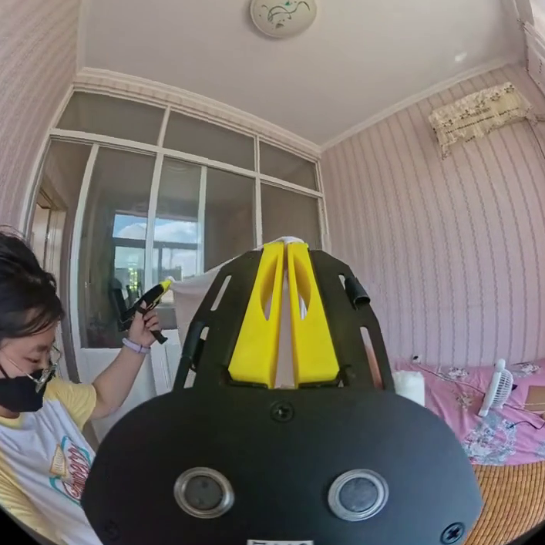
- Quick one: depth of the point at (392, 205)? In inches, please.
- approximately 68.8 in
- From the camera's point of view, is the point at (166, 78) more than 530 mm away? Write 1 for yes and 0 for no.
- 1
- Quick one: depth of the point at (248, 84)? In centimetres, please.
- approximately 148.9 cm
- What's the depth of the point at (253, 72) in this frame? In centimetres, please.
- approximately 134.1 cm
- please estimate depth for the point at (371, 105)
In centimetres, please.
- approximately 161.5 cm
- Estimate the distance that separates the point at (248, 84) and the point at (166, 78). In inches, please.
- approximately 31.4 in
